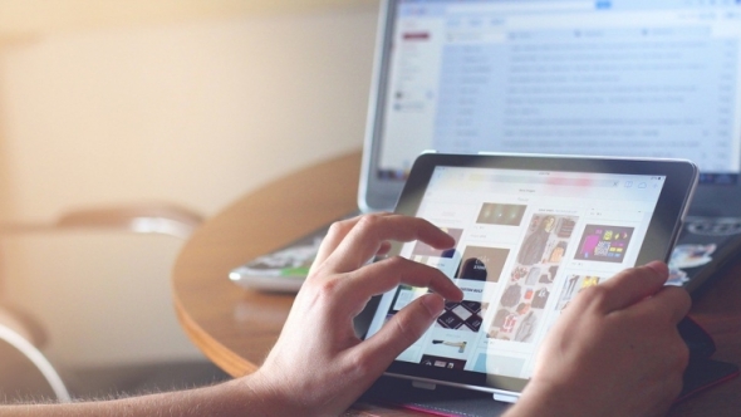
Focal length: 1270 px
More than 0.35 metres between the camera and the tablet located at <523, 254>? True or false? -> True
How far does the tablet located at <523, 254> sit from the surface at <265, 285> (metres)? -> Somewhere around 0.242 metres.
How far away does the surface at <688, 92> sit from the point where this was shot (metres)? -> Roughly 1.010 metres from the viewpoint.
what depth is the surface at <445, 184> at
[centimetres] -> 83.3 centimetres or so.
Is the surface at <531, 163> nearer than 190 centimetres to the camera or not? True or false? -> True
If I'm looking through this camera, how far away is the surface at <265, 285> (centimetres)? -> I'd say 94.0 centimetres.
